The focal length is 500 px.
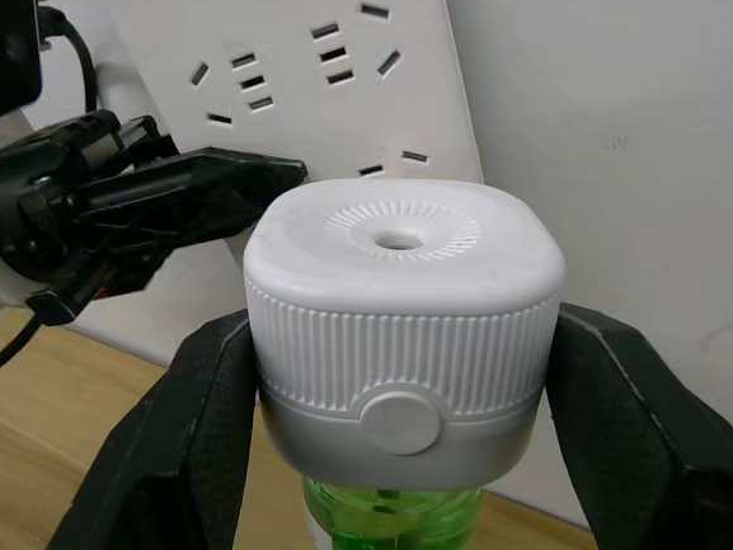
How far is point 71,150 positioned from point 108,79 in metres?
0.111

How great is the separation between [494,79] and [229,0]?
8.9 centimetres

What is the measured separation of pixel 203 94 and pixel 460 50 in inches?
3.42

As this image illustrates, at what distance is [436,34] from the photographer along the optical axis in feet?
0.466

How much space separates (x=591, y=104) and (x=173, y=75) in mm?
137

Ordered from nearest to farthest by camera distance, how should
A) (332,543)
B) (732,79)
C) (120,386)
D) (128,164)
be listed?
(332,543) < (732,79) < (128,164) < (120,386)

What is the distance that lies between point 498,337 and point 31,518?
430mm

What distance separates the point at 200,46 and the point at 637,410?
153 millimetres

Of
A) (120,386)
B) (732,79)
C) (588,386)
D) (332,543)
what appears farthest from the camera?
(120,386)

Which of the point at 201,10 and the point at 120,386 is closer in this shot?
the point at 201,10

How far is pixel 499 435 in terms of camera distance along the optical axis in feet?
0.275

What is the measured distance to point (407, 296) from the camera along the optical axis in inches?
2.88

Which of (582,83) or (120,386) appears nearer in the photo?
(582,83)

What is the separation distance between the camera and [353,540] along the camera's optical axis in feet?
0.345

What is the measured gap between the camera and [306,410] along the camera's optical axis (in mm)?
82

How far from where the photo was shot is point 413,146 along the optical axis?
0.163m

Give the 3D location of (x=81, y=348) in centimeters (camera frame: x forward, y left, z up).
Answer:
(49.2, 29.2, -7.6)

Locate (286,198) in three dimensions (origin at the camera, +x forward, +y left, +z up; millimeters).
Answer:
(111, 18, 17)

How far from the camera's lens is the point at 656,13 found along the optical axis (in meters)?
0.138

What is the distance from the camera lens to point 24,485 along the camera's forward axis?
38.2cm

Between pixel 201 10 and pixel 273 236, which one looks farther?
pixel 201 10

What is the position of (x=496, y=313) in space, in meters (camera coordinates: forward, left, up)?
(0.074, -0.019, -0.006)

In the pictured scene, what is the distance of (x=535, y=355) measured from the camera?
0.081 meters
